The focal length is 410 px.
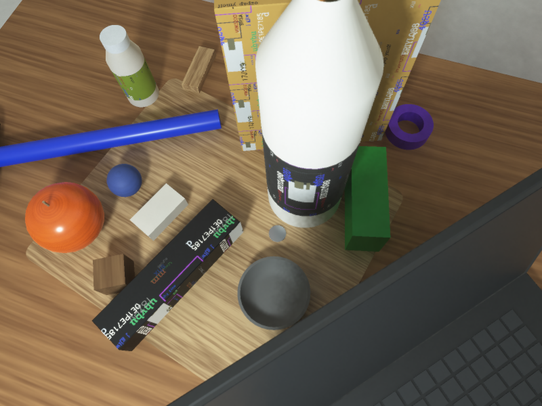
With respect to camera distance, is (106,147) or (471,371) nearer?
(471,371)

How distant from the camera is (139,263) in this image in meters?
0.472

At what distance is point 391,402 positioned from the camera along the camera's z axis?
0.399 meters

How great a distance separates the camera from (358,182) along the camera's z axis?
441 millimetres

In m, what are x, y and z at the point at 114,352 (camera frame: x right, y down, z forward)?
(-0.167, 0.160, 0.437)

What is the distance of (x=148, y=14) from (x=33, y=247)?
1.223 feet

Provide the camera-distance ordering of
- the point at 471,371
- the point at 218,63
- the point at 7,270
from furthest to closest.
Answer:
1. the point at 218,63
2. the point at 7,270
3. the point at 471,371

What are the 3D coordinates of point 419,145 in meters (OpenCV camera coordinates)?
(0.185, -0.072, 0.510)

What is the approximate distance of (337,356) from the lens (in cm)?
29.7

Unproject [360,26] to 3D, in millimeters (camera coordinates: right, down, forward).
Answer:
(52, -104, 241)

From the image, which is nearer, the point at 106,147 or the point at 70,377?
the point at 70,377

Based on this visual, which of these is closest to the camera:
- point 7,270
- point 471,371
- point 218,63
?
point 471,371

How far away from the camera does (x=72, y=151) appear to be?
512mm

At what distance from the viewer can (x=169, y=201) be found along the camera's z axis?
47.8 centimetres

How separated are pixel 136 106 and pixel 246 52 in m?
0.252

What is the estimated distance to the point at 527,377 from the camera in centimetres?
40.5

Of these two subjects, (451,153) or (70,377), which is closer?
(70,377)

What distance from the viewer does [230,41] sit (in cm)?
34.7

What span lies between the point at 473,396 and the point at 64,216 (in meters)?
0.447

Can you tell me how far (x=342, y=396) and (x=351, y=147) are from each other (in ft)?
0.788

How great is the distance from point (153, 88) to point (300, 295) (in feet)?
1.072

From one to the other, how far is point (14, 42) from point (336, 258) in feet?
1.835

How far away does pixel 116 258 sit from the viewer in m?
0.441
